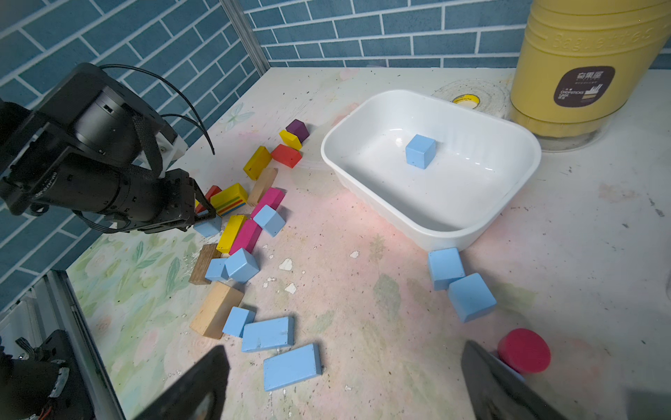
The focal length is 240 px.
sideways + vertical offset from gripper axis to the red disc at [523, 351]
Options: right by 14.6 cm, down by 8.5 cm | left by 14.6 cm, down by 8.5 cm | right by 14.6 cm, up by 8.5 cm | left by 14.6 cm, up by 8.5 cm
right by 14.6 cm, down by 8.5 cm
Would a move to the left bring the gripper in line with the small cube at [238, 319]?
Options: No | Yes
Yes
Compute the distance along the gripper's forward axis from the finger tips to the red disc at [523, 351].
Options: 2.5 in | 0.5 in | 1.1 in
2.5 in
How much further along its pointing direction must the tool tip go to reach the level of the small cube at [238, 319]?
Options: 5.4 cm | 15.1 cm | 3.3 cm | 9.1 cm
15.1 cm
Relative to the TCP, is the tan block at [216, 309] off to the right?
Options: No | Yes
No
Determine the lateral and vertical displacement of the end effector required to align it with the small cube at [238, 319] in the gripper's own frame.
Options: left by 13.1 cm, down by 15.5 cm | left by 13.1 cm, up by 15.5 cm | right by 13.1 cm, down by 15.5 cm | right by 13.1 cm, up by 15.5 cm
left by 13.1 cm, down by 15.5 cm
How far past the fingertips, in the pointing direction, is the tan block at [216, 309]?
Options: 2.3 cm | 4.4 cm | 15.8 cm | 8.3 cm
15.8 cm
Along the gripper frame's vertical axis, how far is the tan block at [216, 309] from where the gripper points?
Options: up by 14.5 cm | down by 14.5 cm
down by 14.5 cm
